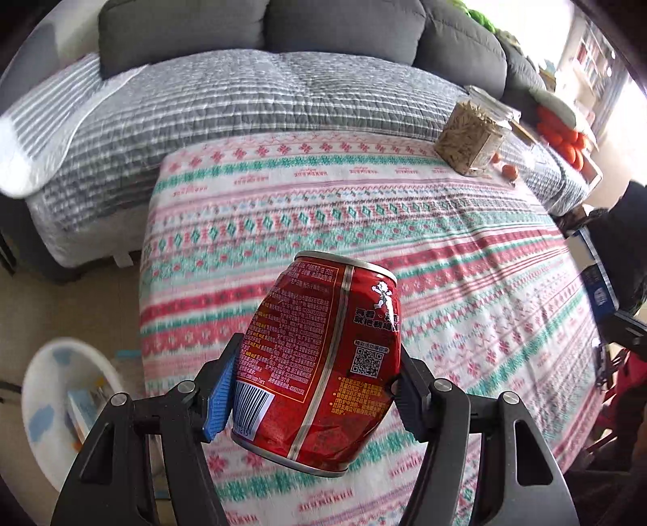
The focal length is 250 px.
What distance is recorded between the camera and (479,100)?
0.261m

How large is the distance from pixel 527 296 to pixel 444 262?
0.149 metres

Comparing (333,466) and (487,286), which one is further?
(487,286)

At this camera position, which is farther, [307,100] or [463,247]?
[307,100]

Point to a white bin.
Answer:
(60, 401)

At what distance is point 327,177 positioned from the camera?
0.920 ft

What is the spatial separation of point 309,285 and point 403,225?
0.660ft

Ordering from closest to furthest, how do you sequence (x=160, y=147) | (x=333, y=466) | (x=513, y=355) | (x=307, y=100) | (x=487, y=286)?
(x=333, y=466) < (x=513, y=355) < (x=487, y=286) < (x=160, y=147) < (x=307, y=100)

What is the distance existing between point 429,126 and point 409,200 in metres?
0.236

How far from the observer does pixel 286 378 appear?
0.279ft

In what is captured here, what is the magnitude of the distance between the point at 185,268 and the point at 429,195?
1.005ft

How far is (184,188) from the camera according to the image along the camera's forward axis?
24.2cm

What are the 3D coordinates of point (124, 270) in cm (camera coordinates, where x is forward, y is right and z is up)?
(50.6, -50.4, 0.7)

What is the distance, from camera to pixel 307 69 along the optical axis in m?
0.435

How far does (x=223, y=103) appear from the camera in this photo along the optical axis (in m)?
0.284

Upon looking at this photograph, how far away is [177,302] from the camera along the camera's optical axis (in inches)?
7.15

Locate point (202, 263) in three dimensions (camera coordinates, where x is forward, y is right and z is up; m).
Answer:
(0.202, -0.100, 0.008)

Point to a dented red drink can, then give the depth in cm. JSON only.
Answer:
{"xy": [324, 356], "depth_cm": 8.7}

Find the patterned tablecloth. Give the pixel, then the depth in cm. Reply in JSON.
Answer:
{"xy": [404, 227], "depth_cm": 26.1}

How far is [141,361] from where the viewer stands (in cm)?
16.0
